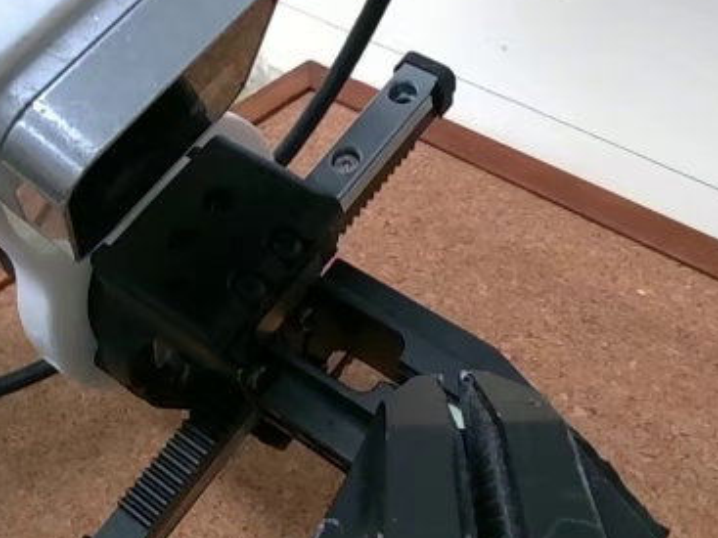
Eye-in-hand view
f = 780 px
The distance between the camera and pixel [167, 190] comes out to 13.5 cm.
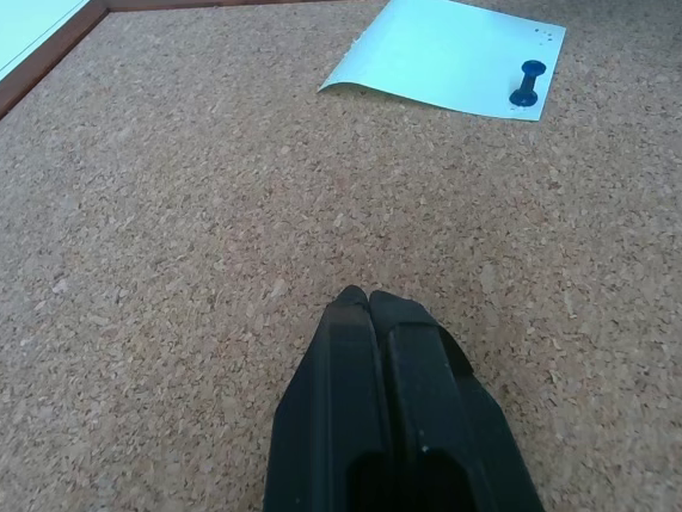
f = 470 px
The distance between the camera and pixel [364, 239] comes out to 12.1 cm.
